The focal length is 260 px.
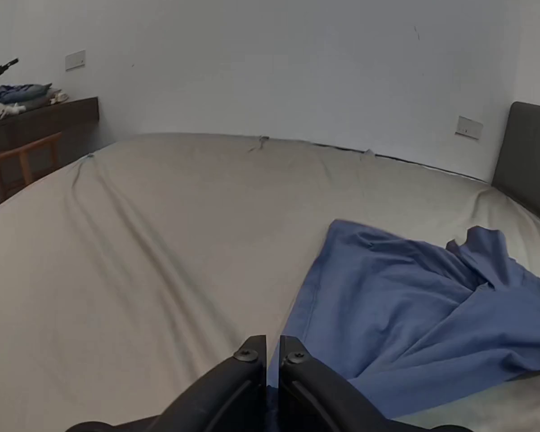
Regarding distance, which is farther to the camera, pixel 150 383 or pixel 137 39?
pixel 137 39

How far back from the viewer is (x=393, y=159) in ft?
3.80

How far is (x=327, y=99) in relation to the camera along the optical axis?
42.62 inches

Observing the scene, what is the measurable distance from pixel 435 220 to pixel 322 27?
947mm

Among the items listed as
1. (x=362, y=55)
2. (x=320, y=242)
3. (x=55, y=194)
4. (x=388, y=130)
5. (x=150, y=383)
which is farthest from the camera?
(x=388, y=130)

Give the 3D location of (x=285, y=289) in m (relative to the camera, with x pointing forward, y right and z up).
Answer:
(0.326, 0.020, -0.096)

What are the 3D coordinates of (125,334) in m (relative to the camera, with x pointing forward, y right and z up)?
(0.235, -0.162, -0.129)

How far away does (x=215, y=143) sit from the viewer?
103.1 centimetres

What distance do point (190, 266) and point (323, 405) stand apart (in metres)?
0.32

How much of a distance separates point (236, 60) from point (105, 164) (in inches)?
28.78

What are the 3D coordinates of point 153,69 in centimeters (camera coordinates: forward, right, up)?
(106.8, -57.9, 74.2)

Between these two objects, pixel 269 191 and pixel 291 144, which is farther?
pixel 291 144

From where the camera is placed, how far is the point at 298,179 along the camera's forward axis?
71.3cm

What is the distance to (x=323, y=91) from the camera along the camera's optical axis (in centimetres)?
106.8

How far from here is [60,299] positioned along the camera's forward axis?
25.7 centimetres

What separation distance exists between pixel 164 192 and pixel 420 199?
69.7 centimetres

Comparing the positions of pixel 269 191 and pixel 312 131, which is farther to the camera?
pixel 312 131

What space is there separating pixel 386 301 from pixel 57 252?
1.653 feet

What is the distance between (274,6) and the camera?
900mm

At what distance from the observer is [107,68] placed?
1.06m

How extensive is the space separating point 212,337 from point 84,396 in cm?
15.2

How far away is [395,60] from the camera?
3.122ft

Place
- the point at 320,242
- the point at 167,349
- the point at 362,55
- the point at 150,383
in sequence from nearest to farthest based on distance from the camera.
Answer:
the point at 150,383, the point at 167,349, the point at 320,242, the point at 362,55
